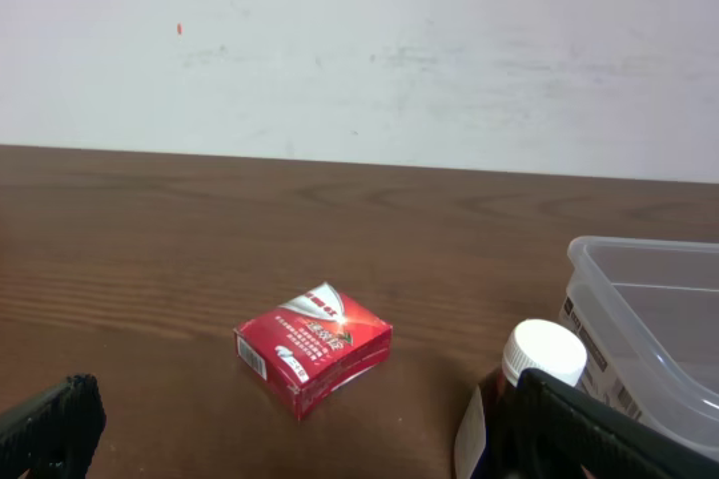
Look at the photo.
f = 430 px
- lateral gap from the jaws to the white cap: right: 10.6 cm
- TCP to the small red box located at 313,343 along tool axis: 15.1 cm
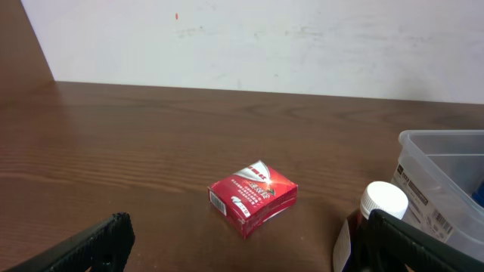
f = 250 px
- lateral gap from the jaws to the white cap: right: 10.6 cm
- TCP to the container located at 439,172 along tool axis: 11.7 cm
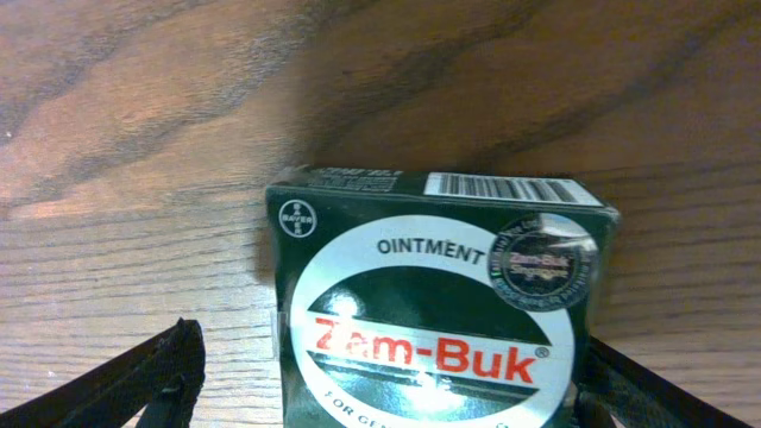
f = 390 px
- lateral gap from the jaws to the dark green ointment box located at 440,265: right: 1.2 cm
